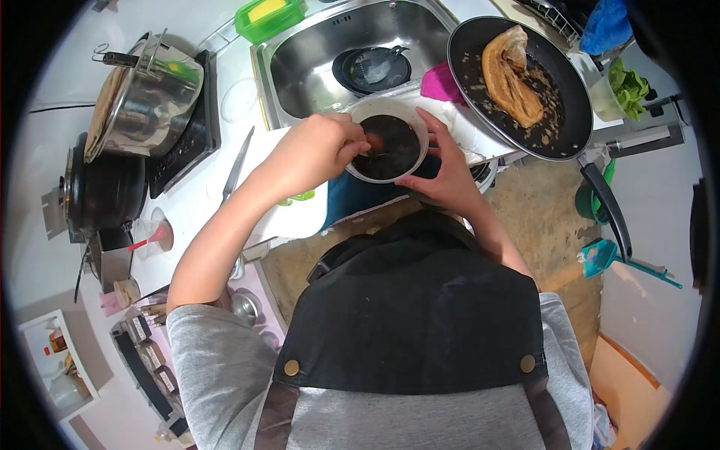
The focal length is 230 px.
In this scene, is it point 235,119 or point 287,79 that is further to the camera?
point 287,79

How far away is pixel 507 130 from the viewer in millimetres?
283

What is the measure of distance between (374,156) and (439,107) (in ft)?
0.541

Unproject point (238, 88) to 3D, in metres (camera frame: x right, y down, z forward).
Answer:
(-0.280, -0.352, 0.400)

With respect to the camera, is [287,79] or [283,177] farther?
[287,79]

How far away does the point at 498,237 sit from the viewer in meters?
0.266

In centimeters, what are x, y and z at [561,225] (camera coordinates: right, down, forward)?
(134.1, -8.3, 105.9)

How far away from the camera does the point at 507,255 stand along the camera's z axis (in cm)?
26.7

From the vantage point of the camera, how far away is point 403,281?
0.677 ft

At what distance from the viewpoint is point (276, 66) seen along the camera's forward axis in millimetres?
418

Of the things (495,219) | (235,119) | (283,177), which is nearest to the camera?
(283,177)

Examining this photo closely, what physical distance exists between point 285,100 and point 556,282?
1.703 m

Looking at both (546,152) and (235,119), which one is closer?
(546,152)

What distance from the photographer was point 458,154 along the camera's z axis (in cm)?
25.4

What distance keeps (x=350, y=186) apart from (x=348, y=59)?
1.289ft

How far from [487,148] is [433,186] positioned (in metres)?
0.166

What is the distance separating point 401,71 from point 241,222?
540mm

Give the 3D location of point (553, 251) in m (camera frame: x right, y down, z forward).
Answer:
(1.286, 0.084, 1.091)

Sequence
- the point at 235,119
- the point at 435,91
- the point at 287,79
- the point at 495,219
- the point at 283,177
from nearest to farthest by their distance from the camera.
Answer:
1. the point at 283,177
2. the point at 495,219
3. the point at 435,91
4. the point at 235,119
5. the point at 287,79

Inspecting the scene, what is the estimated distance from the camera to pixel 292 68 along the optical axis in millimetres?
462

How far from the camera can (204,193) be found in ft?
1.467

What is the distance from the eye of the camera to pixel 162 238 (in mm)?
494

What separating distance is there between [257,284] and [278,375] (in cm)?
140.8
